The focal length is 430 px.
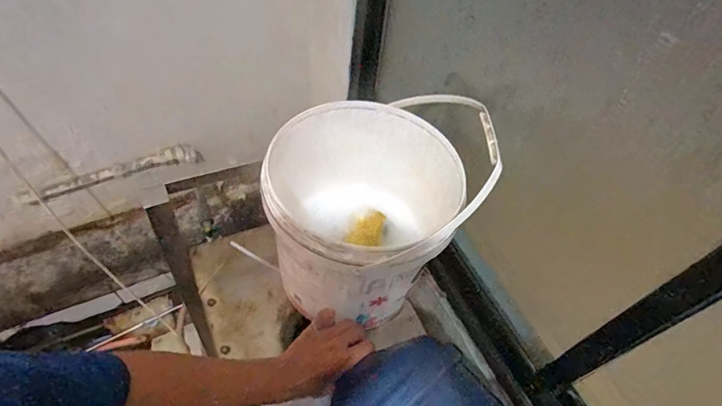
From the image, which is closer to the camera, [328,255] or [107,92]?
[328,255]

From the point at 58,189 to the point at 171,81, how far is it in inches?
15.31

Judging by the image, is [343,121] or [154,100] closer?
[343,121]

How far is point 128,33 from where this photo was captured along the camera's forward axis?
0.885 metres

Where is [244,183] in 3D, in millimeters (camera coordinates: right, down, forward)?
(-360, -61, 1338)

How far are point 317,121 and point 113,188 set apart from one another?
697 mm

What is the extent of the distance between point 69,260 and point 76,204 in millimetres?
216

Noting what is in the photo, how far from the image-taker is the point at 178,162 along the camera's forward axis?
1.172m

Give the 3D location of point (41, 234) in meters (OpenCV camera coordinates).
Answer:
(-0.842, 0.083, 1.138)

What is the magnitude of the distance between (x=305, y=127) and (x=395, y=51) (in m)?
0.270

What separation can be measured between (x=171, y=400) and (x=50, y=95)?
76.9cm

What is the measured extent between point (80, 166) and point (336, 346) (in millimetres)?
857

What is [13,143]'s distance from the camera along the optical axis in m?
0.959

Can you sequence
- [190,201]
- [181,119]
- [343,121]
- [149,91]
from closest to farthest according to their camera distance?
[343,121] < [149,91] < [181,119] < [190,201]

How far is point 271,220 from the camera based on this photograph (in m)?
0.622

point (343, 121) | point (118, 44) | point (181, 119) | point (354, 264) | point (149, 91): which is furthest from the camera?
point (181, 119)

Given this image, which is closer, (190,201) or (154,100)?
(154,100)

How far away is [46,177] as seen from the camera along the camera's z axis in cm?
104.5

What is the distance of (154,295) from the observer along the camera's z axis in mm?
1509

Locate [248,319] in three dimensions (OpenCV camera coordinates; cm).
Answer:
(-21.6, 22.3, 82.7)

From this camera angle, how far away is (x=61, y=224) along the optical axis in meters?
1.148

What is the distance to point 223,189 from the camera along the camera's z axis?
131.2cm

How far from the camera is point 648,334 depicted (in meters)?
0.524
